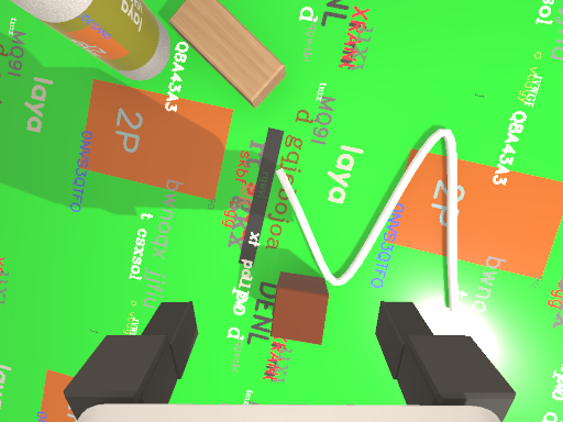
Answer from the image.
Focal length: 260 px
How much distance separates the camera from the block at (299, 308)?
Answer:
approx. 15.7 centimetres
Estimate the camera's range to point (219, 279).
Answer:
approx. 19.4 centimetres
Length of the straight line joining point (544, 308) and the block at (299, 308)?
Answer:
approx. 17.3 centimetres
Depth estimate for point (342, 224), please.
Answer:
approx. 18.4 centimetres
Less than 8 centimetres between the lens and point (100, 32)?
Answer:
no
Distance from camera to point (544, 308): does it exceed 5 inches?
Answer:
yes
